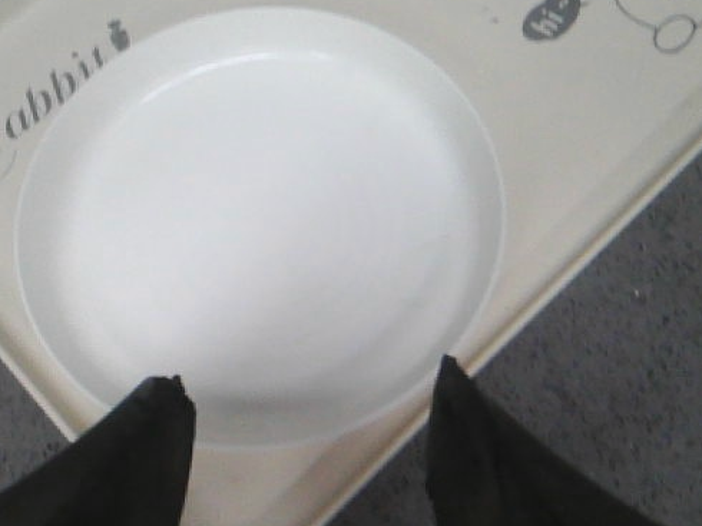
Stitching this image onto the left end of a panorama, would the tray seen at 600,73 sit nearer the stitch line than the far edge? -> Yes
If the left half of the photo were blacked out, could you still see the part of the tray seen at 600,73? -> Yes
